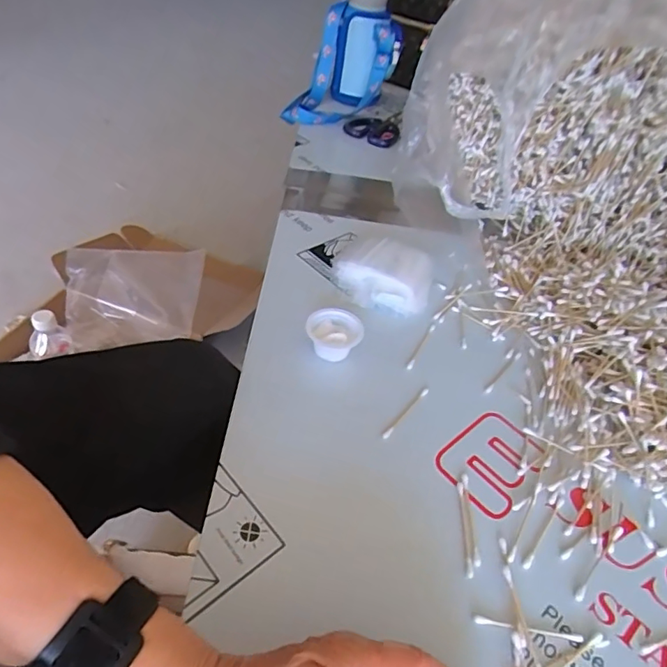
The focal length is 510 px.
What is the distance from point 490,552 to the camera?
1.218ft

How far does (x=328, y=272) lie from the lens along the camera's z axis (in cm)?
57.6

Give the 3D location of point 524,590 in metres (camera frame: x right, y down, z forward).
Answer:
(0.134, 0.180, 0.355)

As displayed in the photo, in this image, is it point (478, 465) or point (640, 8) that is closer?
point (478, 465)

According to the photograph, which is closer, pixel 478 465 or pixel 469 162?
pixel 478 465

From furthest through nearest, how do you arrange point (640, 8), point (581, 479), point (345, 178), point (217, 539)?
point (345, 178), point (640, 8), point (581, 479), point (217, 539)

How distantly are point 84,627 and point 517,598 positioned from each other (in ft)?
0.89

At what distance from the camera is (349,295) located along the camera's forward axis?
55.6cm

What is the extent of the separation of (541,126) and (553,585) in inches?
19.38

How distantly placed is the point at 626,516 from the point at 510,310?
0.751 ft

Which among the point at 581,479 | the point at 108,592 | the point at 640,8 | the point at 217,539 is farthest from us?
the point at 640,8

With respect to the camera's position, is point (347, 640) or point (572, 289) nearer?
point (347, 640)

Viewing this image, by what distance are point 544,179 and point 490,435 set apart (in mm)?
329

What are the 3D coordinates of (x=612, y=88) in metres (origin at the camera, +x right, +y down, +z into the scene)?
(0.323, -0.283, 0.587)

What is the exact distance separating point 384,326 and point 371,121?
20.18 inches

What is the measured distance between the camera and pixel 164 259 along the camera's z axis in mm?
1052

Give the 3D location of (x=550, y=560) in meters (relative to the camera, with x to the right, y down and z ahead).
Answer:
(0.160, 0.167, 0.374)

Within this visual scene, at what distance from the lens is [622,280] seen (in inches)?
20.79

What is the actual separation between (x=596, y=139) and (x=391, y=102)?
477 mm

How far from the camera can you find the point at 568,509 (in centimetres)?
40.3

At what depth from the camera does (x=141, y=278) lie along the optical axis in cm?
102.6

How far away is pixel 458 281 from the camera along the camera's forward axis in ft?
1.93

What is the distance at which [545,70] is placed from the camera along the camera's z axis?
591mm
